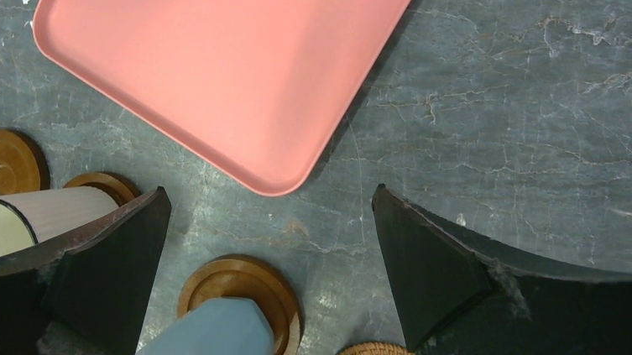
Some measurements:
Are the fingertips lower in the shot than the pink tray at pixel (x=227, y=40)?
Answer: Yes.
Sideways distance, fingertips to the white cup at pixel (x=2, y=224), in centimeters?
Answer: Left: 18.7 centimeters.
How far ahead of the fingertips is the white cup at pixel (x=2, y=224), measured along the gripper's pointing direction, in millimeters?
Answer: 39 millimeters.
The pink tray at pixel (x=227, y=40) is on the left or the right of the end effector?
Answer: Left.
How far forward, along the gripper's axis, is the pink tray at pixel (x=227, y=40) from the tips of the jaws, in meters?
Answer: 0.187 meters.
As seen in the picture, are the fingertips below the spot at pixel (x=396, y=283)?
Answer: No.
